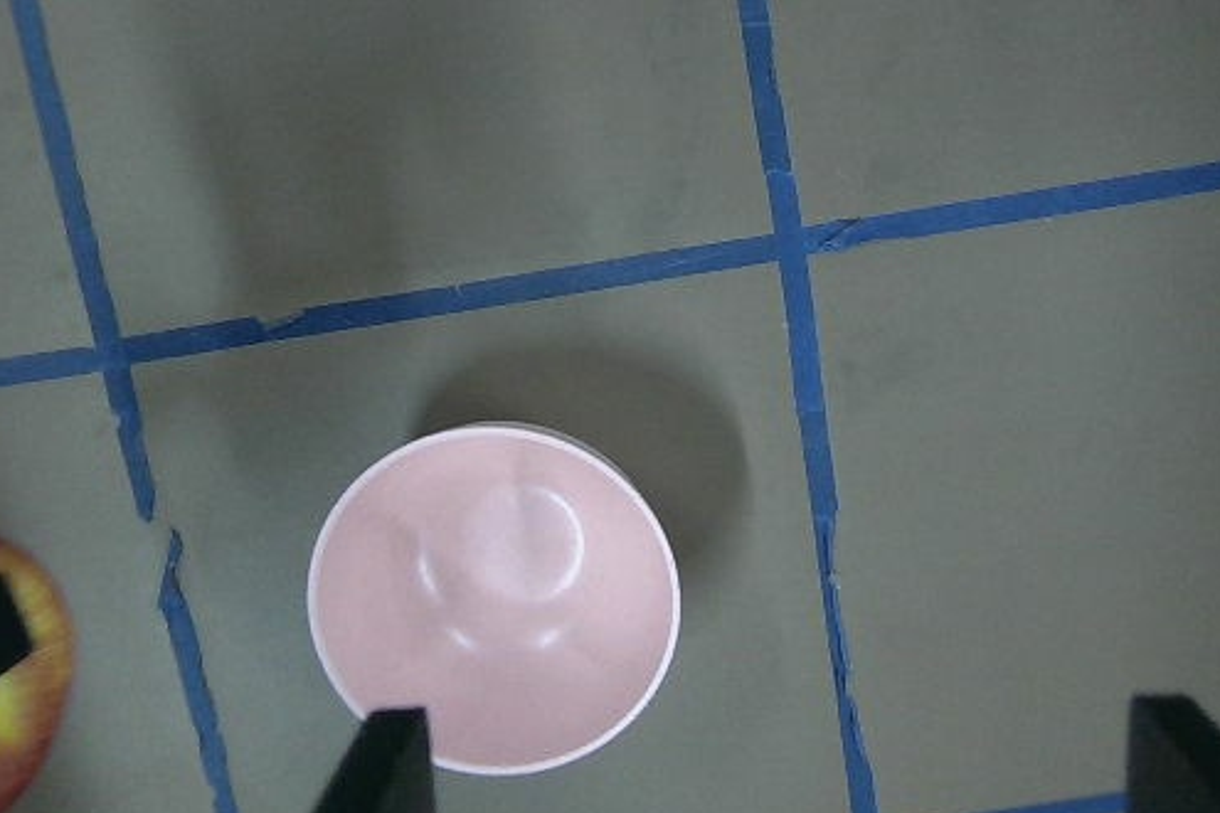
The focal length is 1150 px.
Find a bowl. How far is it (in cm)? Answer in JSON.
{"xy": [494, 572], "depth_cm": 41.8}
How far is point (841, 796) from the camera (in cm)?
44.1
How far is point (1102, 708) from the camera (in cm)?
43.4
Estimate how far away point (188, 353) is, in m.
0.41
